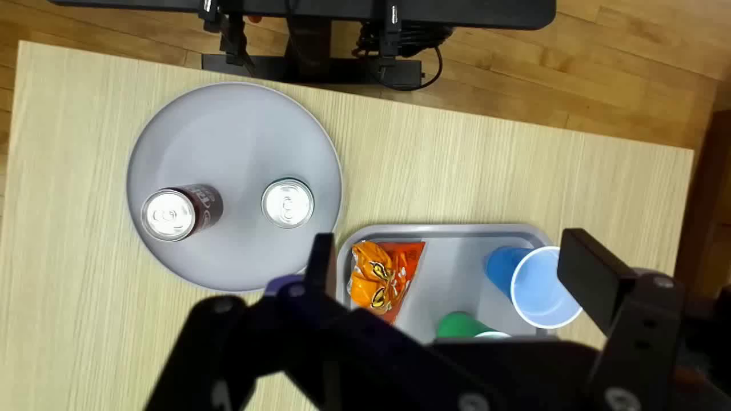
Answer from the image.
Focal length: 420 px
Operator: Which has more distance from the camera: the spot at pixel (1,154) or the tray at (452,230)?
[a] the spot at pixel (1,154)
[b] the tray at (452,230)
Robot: a
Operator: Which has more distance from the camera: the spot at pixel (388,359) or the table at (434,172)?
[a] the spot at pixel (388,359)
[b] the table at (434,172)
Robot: b
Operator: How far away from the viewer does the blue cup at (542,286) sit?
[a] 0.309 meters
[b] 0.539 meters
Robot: b
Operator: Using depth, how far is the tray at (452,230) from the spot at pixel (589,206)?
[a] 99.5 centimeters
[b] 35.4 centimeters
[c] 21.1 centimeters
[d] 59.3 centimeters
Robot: c
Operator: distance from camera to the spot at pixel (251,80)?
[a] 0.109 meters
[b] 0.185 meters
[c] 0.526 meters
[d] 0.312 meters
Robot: c
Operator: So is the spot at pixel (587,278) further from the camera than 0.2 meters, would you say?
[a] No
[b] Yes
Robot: a
